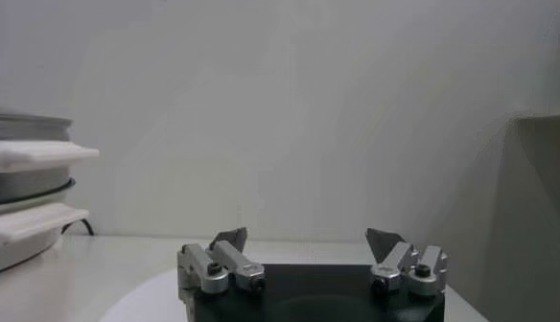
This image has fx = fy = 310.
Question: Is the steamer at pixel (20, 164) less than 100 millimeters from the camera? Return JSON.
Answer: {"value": false}

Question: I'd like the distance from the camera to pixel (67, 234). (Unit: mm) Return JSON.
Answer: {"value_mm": 630}

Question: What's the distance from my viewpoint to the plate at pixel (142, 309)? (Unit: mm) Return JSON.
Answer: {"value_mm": 340}

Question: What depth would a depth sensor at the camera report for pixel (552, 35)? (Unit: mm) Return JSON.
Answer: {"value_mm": 608}

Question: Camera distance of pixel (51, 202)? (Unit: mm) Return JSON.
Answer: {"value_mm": 312}

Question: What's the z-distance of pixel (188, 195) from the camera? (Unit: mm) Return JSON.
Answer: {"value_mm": 631}

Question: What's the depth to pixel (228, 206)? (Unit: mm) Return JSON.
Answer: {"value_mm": 634}

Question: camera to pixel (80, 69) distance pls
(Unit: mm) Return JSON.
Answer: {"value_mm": 611}

